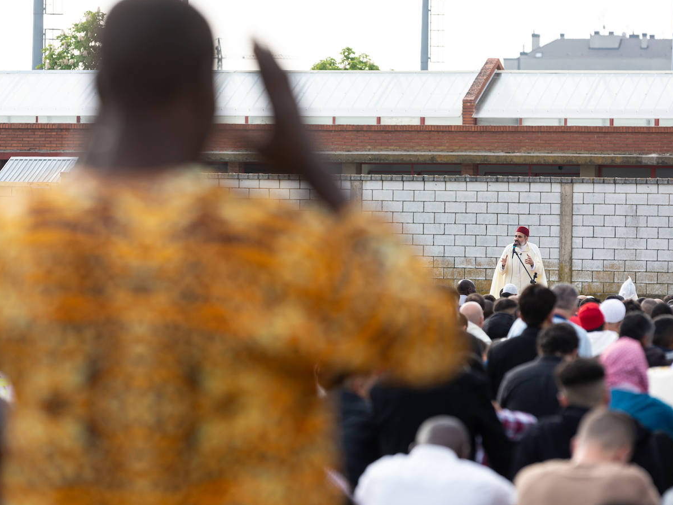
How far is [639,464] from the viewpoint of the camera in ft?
16.4

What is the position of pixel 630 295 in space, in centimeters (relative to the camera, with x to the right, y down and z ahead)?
(458, 68, 1636)

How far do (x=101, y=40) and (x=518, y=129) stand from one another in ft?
101

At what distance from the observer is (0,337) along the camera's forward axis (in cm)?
161

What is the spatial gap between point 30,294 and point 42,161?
31.8m

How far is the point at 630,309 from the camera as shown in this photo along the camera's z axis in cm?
999

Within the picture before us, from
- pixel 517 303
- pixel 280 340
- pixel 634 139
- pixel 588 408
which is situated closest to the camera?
pixel 280 340

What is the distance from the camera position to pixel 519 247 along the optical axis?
1725cm

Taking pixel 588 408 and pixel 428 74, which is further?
pixel 428 74

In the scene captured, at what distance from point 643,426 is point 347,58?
48.2m

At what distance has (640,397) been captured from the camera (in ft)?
18.3

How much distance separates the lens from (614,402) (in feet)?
18.3

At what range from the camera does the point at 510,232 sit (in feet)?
70.0

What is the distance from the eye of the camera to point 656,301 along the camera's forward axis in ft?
36.3

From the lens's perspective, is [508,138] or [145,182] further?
[508,138]

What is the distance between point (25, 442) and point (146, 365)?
24 cm

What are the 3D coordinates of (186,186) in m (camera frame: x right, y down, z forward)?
(-0.23, -0.10, 1.64)

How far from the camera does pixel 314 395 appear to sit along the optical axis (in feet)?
5.45

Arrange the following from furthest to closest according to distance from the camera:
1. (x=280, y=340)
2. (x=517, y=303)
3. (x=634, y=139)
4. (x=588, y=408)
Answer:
1. (x=634, y=139)
2. (x=517, y=303)
3. (x=588, y=408)
4. (x=280, y=340)

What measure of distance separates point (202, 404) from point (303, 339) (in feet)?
0.60

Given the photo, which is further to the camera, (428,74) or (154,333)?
(428,74)

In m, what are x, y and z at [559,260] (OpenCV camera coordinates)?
(4.54, 0.16, 21.39)

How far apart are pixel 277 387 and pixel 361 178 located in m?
20.8
